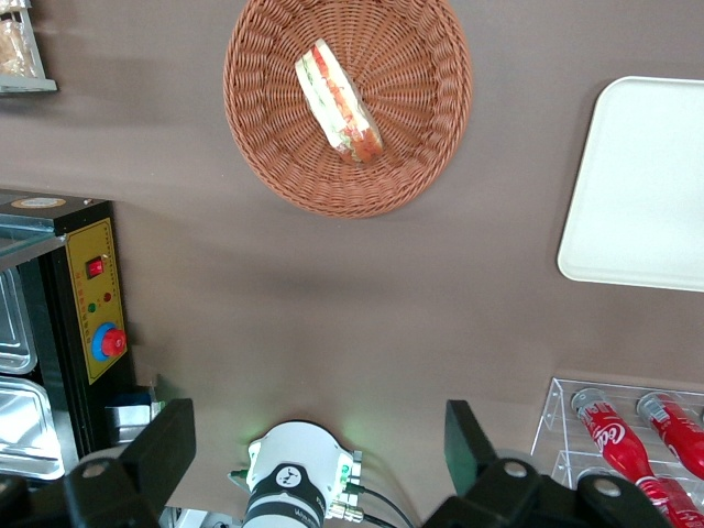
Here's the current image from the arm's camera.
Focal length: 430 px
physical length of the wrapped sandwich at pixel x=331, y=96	14.7cm
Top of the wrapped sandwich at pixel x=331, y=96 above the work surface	11.4cm
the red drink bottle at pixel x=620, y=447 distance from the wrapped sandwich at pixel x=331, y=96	57.8cm
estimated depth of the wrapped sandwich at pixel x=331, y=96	46.6cm
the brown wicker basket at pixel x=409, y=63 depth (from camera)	52.2cm
